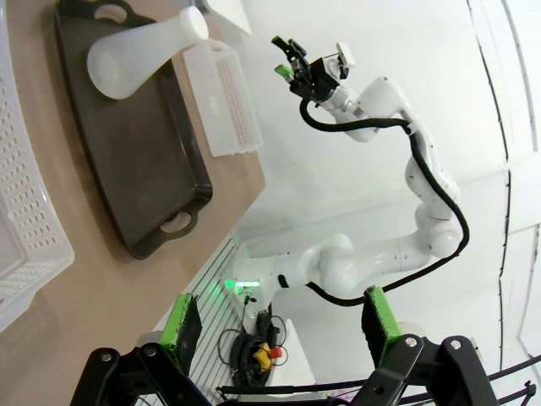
Taking depth into account, the point at x=204, y=36 and the point at x=191, y=312 are 35.8 cm apart.
In camera coordinates, the point at x=262, y=277 has a depth of 98.2 cm.
Between the point at x=191, y=312 and the point at x=246, y=58, the nearer to the camera turns out to be the point at x=191, y=312.
The point at x=262, y=277 and the point at x=147, y=183 sit about 60.7 cm from each other.
Between the point at x=270, y=162 and the point at x=284, y=350, the distance is 107.4 cm.
The point at x=204, y=36 and the point at x=270, y=162 differ in depth, and the closer of them is the point at x=204, y=36.
